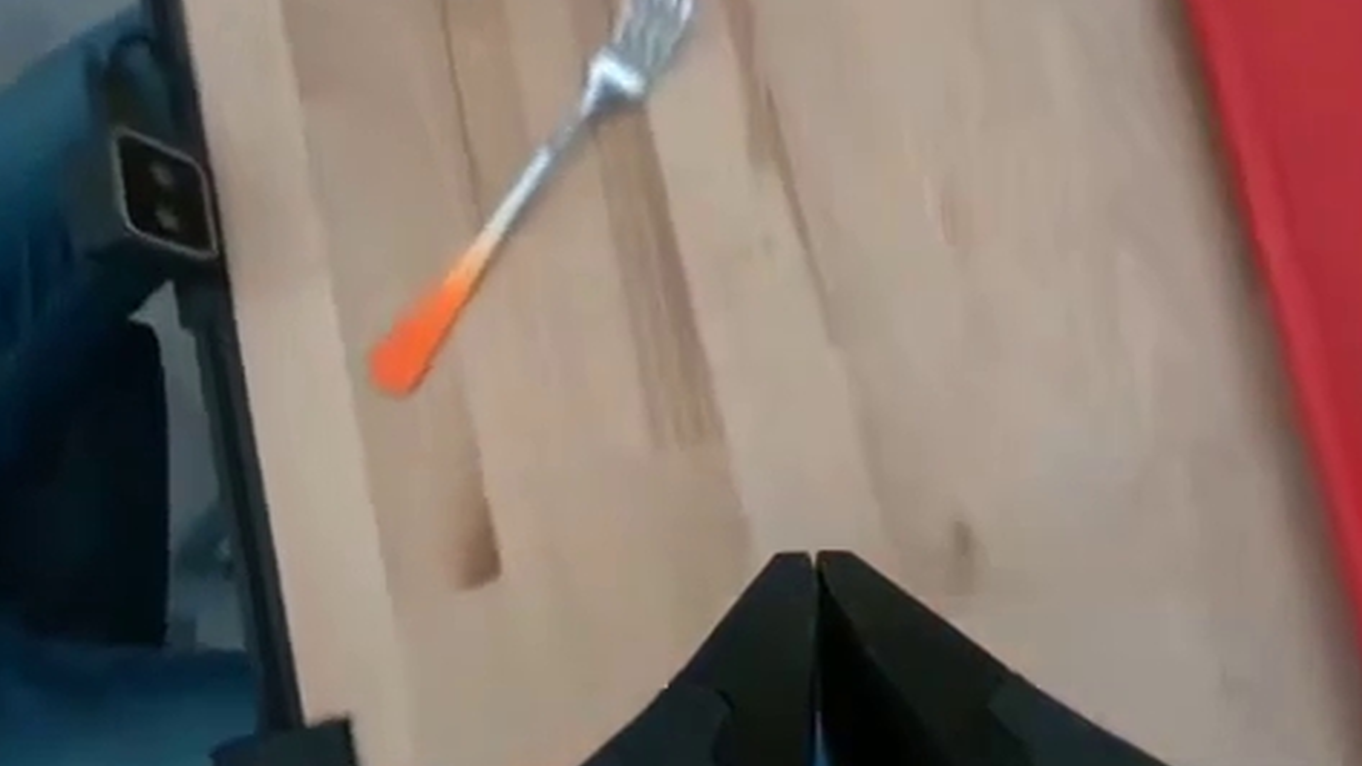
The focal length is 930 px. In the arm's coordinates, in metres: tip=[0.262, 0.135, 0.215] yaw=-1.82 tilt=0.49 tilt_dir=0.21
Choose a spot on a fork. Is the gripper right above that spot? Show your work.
Fork: at (629, 64)
Where the gripper would land: (894, 525)
Error right in the image ~ -0.099 m
Error up in the image ~ 0.177 m
Image right, in the arm's axes = (cos(yaw), sin(yaw)) = (cos(-1.82), sin(-1.82)) = (-0.247, -0.969)
Image up, in the arm's axes = (-sin(yaw), cos(yaw)) = (0.969, -0.247)
Move = error right * image right + error up * image up = -0.099 * (-0.247, -0.969) + 0.177 * (0.969, -0.247) = (0.196, 0.052) m
Target = tip + move = (0.262, 0.135) + (0.196, 0.052) = (0.458, 0.187) m
Length of the move = sqrt(0.196**2 + 0.052**2) = 0.203 m
Lined up (within 0.02 m)? 0.203 >= 0.02, so no
